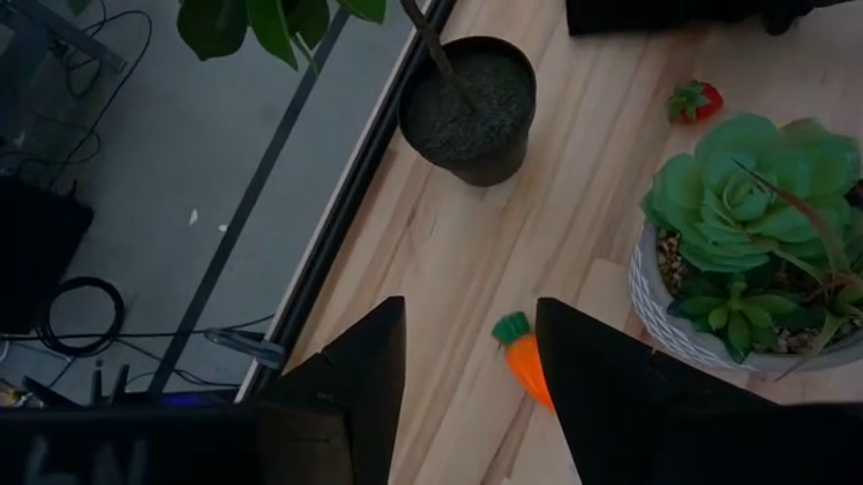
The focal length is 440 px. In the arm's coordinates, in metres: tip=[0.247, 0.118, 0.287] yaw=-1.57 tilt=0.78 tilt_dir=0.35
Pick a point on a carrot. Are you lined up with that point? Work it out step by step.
Carrot: pixel (510, 332)
Spot straight below the gripper: (560, 389)
Error right in the picture ~ -0.035 m
Error up in the picture ~ 0.045 m
Picture right, in the arm's axes = (cos(yaw), sin(yaw)) = (cos(-1.57), sin(-1.57)) = (0.001, -1.000)
Picture up, in the arm's axes = (-sin(yaw), cos(yaw)) = (1.000, 0.001)
Move = error right * picture right + error up * picture up = -0.035 * (0.001, -1.000) + 0.045 * (1.000, 0.001) = (0.045, 0.035) m
Goal = tip + move = (0.247, 0.118) + (0.045, 0.035) = (0.292, 0.153) m
Distance to move = sqrt(0.045**2 + 0.035**2) = 0.057 m
Lined up (within 0.02 m)? 0.057 >= 0.02, so no
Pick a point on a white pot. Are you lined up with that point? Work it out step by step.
White pot: pixel (693, 345)
Spot straight below the gripper: (560, 389)
Error right in the picture ~ 0.085 m
Error up in the picture ~ 0.016 m
Picture right, in the arm's axes = (cos(yaw), sin(yaw)) = (cos(-1.57), sin(-1.57)) = (0.001, -1.000)
Picture up, in the arm's axes = (-sin(yaw), cos(yaw)) = (1.000, 0.001)
Move = error right * picture right + error up * picture up = 0.085 * (0.001, -1.000) + 0.016 * (1.000, 0.001) = (0.016, -0.085) m
Goal = tip + move = (0.247, 0.118) + (0.016, -0.085) = (0.263, 0.033) m
Distance to move = sqrt(0.016**2 + (-0.085)**2) = 0.086 m
Lined up (within 0.02 m)? 0.086 >= 0.02, so no
